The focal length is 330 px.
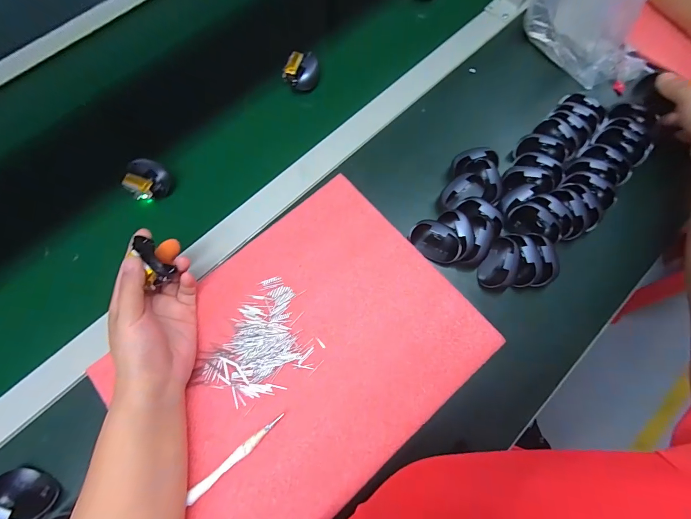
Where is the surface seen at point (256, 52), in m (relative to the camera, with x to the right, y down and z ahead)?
(-0.155, -0.360, 0.572)

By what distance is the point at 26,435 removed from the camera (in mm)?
331

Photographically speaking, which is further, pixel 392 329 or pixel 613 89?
pixel 613 89

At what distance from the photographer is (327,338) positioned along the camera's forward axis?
0.344 metres

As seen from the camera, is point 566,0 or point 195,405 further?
point 566,0

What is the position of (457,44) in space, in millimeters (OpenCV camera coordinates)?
(165, -317, 484)

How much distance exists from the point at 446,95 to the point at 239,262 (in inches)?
13.99

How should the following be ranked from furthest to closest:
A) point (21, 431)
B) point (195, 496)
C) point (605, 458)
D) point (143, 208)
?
point (143, 208) → point (21, 431) → point (195, 496) → point (605, 458)

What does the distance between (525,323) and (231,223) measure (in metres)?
0.347

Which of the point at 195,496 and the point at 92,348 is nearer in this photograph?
the point at 195,496

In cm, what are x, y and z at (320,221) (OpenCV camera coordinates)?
(-2.9, -4.5, 38.3)

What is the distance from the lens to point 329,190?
1.296 feet

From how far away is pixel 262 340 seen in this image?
13.52 inches

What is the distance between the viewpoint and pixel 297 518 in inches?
11.59

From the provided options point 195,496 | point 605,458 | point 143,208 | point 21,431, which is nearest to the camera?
point 605,458

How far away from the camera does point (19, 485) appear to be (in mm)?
303

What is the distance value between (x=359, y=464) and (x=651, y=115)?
1.757 ft

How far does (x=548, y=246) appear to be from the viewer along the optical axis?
0.352 meters

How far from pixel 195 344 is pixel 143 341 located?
2.31 inches

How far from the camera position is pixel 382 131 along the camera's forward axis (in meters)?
0.437

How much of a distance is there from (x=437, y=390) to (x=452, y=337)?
2.19 inches

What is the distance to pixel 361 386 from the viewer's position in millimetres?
331

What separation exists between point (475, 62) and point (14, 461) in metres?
0.720
